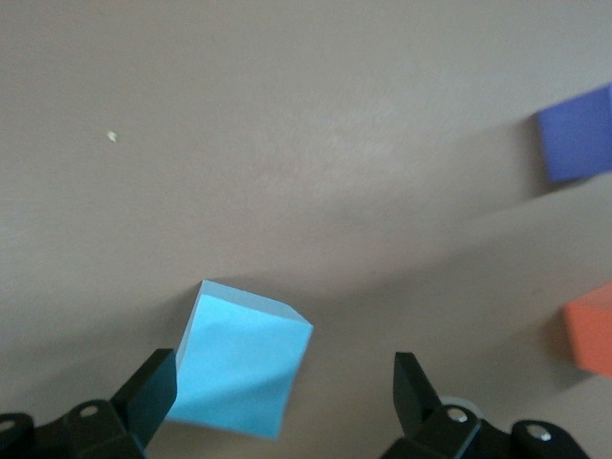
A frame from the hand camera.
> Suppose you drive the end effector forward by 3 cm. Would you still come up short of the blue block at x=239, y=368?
nope
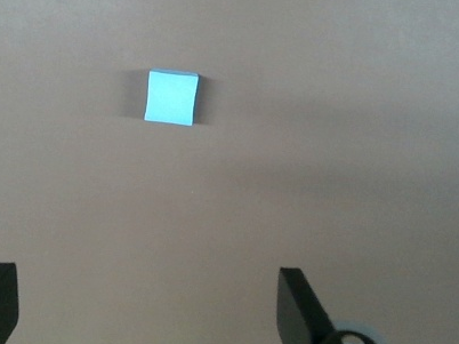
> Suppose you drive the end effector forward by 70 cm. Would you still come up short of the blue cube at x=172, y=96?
nope
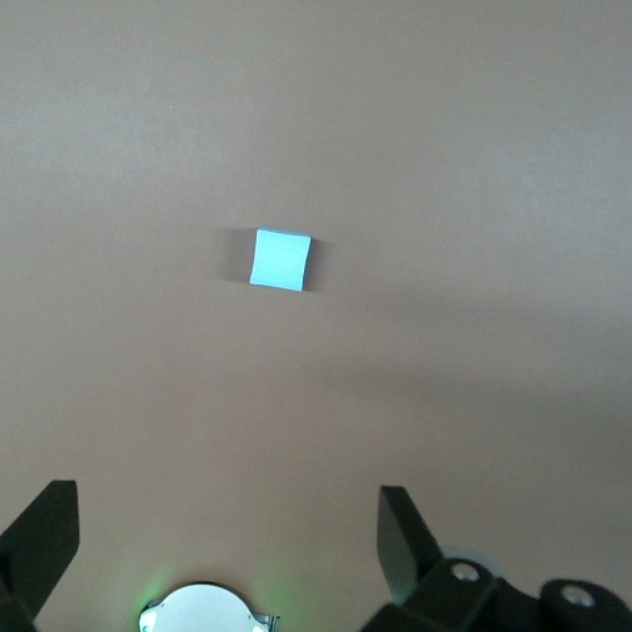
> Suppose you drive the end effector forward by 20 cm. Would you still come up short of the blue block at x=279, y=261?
yep
